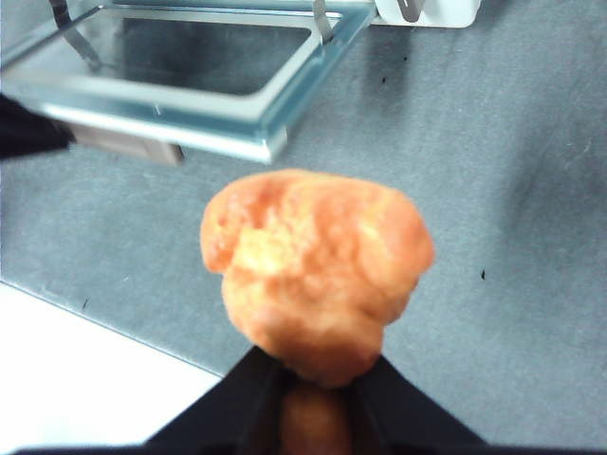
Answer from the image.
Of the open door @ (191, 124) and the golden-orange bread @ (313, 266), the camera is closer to the golden-orange bread.
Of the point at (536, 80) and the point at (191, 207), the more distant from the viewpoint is the point at (191, 207).
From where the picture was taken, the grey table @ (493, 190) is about 0.29 m away.
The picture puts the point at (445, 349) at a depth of 0.29 m.
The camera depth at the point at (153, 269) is 0.38 m.
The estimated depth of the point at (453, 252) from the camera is 0.29 m.
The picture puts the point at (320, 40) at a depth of 0.28 m.
